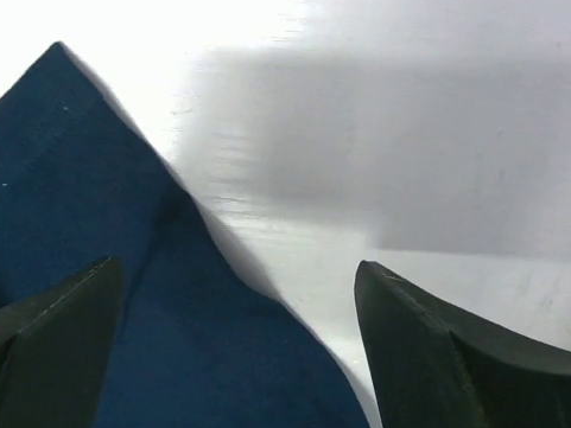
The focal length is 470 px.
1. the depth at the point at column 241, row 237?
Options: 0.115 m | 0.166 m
0.166 m
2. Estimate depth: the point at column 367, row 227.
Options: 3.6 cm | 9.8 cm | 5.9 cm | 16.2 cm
16.2 cm
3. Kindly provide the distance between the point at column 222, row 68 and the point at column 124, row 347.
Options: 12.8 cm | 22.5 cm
12.8 cm
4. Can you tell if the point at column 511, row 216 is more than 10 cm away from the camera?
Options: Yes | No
Yes
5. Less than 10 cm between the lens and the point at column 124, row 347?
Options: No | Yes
No
